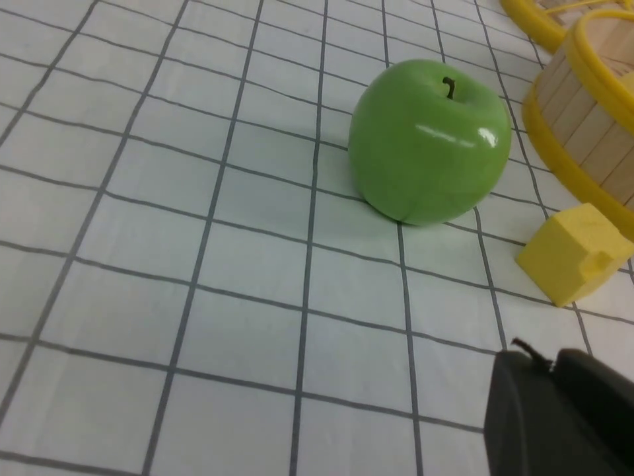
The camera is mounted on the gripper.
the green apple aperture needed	76 mm
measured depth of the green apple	265 mm
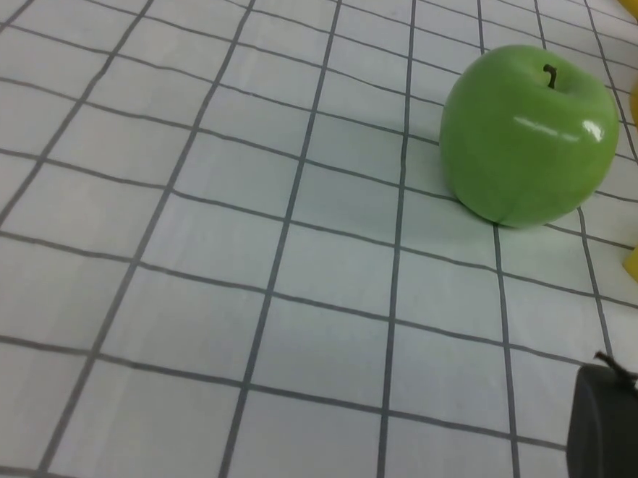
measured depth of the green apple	264 mm
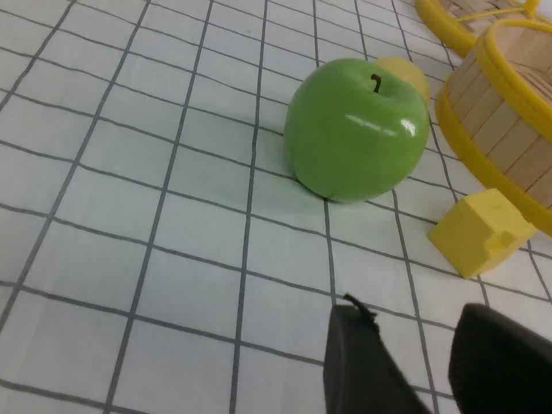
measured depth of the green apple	266 mm
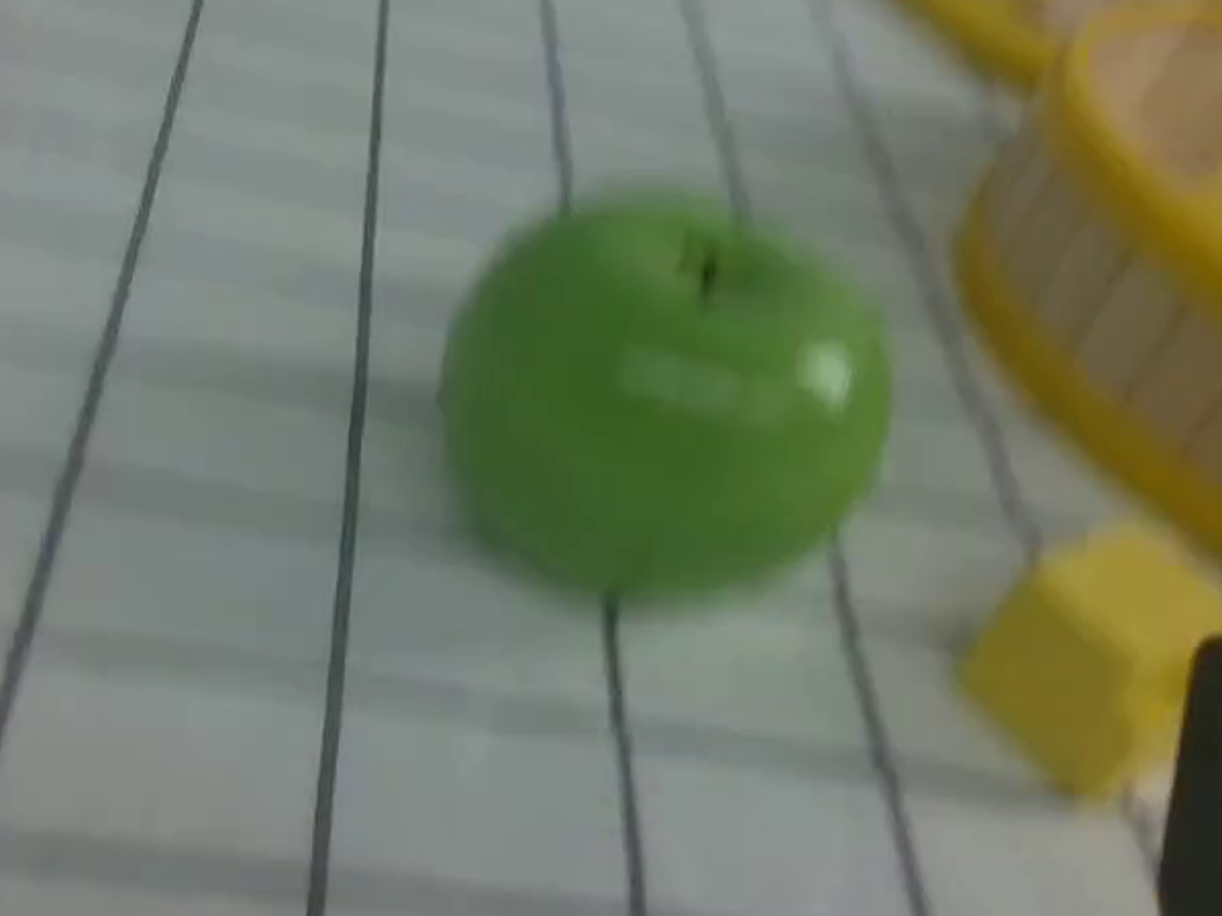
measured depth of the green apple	294 mm
